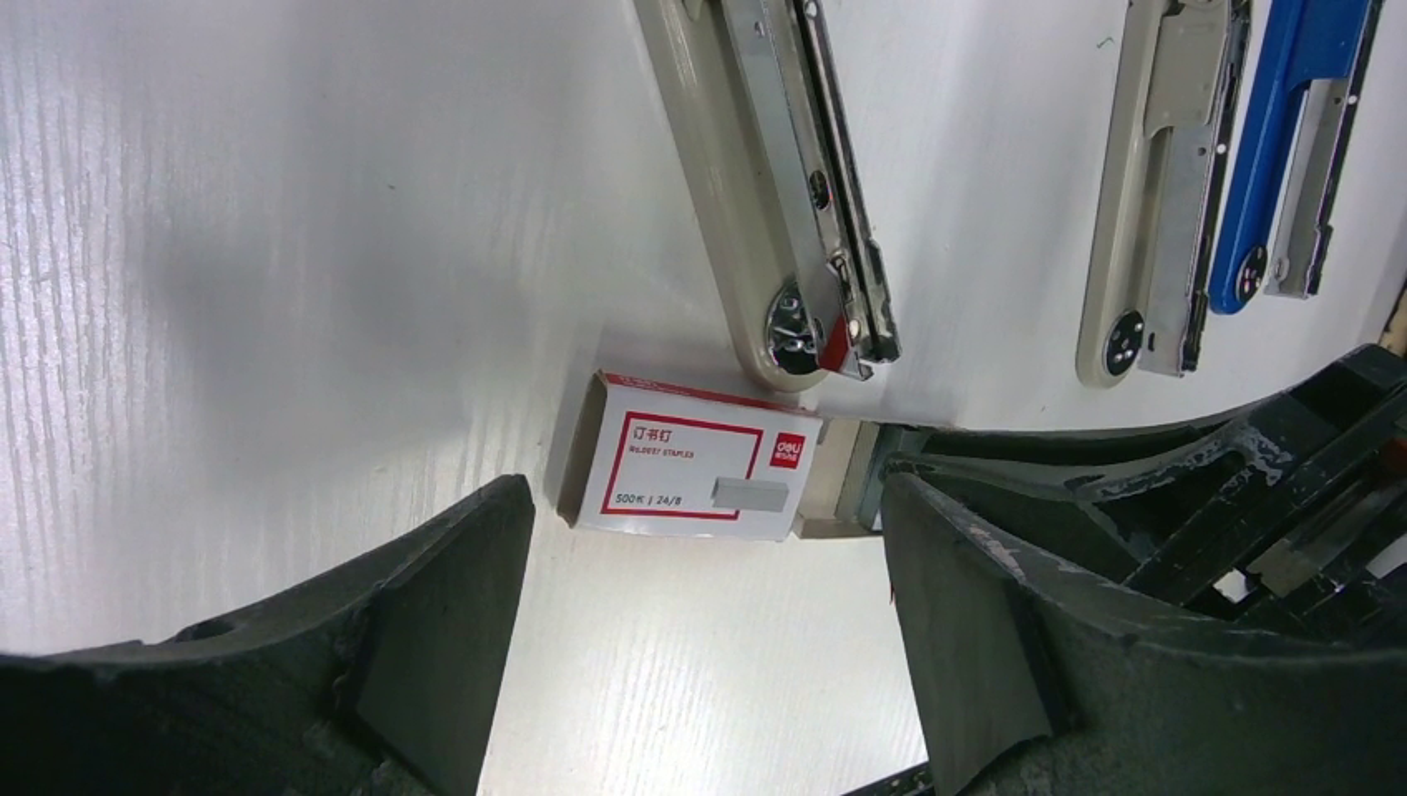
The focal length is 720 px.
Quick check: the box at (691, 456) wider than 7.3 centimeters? no
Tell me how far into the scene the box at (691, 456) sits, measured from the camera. It's 18.6 centimeters away.
